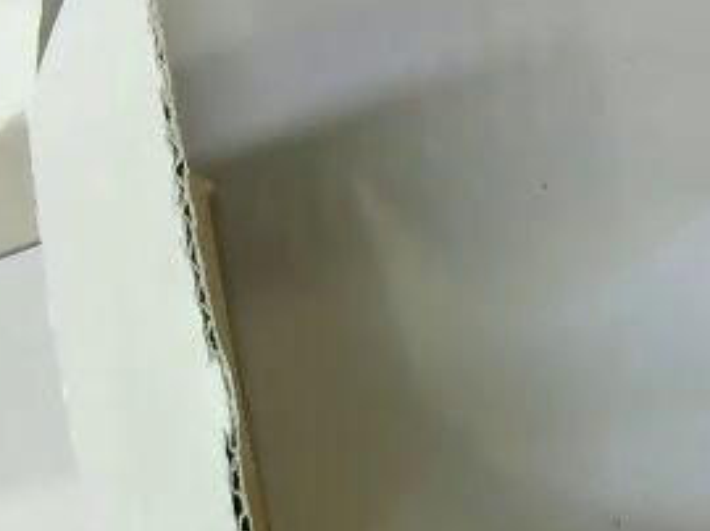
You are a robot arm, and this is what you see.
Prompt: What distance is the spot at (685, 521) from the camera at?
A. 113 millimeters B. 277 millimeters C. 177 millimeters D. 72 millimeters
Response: B.

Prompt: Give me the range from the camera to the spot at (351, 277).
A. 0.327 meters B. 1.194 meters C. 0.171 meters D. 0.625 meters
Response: A.

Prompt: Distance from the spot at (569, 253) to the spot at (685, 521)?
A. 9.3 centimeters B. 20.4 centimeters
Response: A.

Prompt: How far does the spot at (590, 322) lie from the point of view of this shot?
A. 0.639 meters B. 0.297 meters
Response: B.

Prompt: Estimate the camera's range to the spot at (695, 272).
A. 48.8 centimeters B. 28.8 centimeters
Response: B.

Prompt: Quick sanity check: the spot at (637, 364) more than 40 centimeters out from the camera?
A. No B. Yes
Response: A.

